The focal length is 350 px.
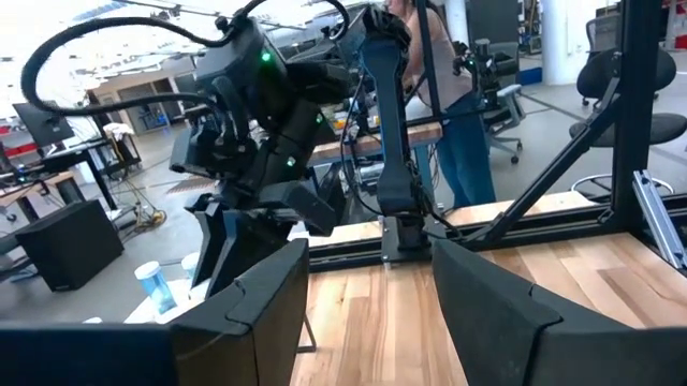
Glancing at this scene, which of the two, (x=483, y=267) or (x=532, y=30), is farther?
(x=532, y=30)

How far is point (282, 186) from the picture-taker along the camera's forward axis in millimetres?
274

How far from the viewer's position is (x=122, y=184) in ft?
15.074

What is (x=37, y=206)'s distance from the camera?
3246 millimetres

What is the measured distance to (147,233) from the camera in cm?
344.1

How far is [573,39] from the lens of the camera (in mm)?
4559

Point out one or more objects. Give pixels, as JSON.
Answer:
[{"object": "person", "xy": [462, 119]}]

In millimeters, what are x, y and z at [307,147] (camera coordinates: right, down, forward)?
(-34, -43, 309)

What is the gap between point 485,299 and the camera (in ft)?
0.248

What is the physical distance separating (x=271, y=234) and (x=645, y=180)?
58.3cm

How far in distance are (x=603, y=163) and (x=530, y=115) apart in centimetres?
188.7

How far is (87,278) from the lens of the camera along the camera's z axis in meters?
2.732

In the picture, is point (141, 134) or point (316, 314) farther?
point (141, 134)

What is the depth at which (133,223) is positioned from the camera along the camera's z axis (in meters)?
3.755

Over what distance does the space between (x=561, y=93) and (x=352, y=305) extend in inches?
209.83

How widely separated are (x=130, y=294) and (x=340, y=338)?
8.067ft

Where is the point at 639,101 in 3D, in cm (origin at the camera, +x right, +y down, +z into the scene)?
(42.7, -13.8, 50.0)

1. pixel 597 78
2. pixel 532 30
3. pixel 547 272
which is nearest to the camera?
pixel 547 272
